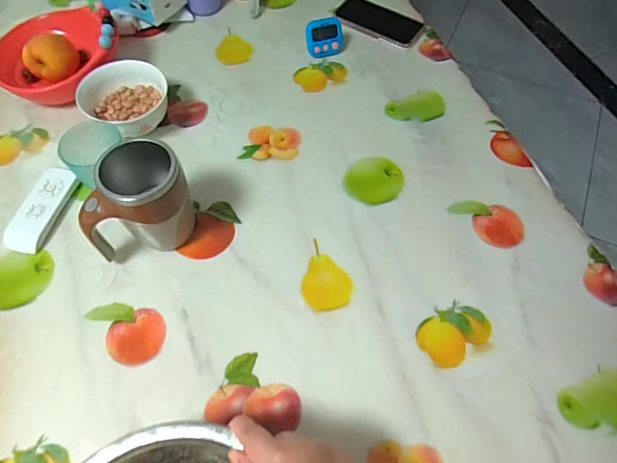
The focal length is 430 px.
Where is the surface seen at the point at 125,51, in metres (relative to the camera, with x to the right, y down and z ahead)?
(-0.340, -0.333, 0.808)

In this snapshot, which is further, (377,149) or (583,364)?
(377,149)

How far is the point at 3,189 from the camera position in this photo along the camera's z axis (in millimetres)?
652

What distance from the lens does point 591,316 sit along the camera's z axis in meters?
0.543

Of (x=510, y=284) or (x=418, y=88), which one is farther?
(x=418, y=88)

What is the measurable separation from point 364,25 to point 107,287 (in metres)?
0.630

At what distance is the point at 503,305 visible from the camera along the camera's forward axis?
1.804 ft

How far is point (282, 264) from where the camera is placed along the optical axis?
1.895 ft

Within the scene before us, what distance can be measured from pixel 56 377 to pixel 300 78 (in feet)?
1.887

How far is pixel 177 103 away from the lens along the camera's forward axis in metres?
0.725

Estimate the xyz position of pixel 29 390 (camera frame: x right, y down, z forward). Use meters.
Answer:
(-0.321, 0.183, 0.500)

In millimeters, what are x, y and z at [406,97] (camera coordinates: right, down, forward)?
(163, -224, 726)

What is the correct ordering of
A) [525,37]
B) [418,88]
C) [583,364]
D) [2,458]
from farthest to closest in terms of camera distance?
1. [525,37]
2. [418,88]
3. [583,364]
4. [2,458]

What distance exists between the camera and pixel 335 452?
14.08 inches

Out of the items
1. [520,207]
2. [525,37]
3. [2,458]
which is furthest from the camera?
[525,37]

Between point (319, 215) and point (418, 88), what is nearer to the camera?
point (319, 215)

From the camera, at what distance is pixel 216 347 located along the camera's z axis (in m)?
0.520

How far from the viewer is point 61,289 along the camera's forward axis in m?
0.560

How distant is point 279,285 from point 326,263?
0.069 m

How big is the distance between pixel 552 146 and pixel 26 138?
1.783m

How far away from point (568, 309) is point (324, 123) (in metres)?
0.435

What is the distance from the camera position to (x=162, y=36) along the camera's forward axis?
2.708ft

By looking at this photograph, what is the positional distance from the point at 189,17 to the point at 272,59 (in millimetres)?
208
